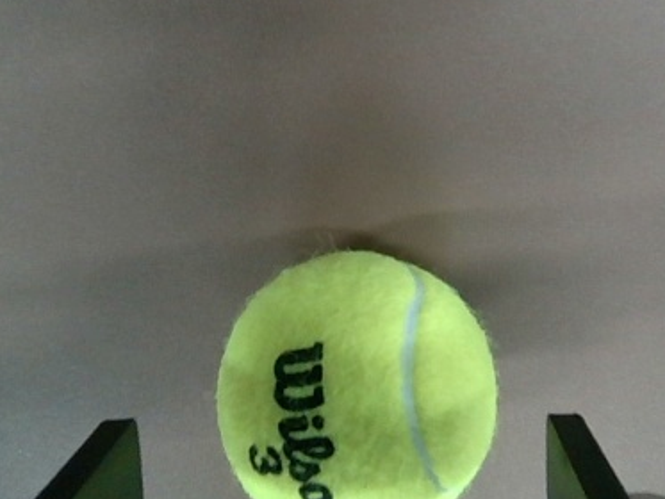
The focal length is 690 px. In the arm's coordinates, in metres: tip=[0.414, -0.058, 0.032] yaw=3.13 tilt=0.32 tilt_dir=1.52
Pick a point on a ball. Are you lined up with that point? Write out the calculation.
Ball: pixel (355, 392)
Going straight down, the gripper lands at: (343, 428)
Error right in the picture ≈ 0.004 m
Error up in the picture ≈ 0.027 m
Picture right, in the arm's axes = (cos(yaw), sin(yaw)) = (cos(3.13), sin(3.13)) = (-1.000, 0.012)
Picture up, in the arm's axes = (-sin(yaw), cos(yaw)) = (-0.012, -1.000)
Move = error right × picture right + error up × picture up = 0.004 × (-1.000, 0.012) + 0.027 × (-0.012, -1.000) = (-0.004, -0.027) m
New position = tip + move = (0.414, -0.058) + (-0.004, -0.027) = (0.410, -0.085) m
Length of the move = √((-0.004)² + (-0.027)²) = 0.027 m
Lined up (within 0.02 m)? 0.027 ≥ 0.02, so no
